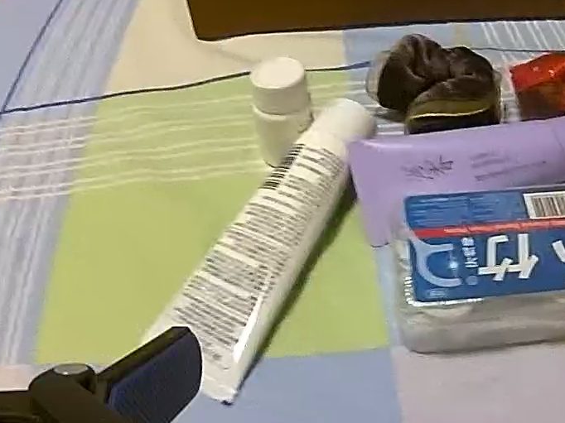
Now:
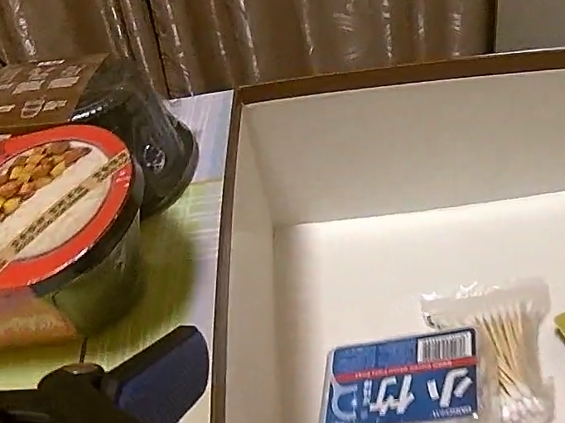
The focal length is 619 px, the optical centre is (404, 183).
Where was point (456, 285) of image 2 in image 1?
out of view
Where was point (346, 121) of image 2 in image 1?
out of view
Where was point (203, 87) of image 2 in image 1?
out of view
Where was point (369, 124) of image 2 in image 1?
out of view
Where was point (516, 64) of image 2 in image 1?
out of view
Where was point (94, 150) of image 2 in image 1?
out of view
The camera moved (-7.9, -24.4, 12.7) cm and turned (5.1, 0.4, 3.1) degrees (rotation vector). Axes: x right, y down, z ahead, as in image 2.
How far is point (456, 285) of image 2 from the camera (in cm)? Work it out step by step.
Match in image 1: out of view, so can't triangulate
Estimated depth ≈ 37.3 cm
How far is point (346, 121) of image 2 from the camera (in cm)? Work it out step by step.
Match in image 1: out of view, so can't triangulate
Estimated depth ≈ 35.6 cm
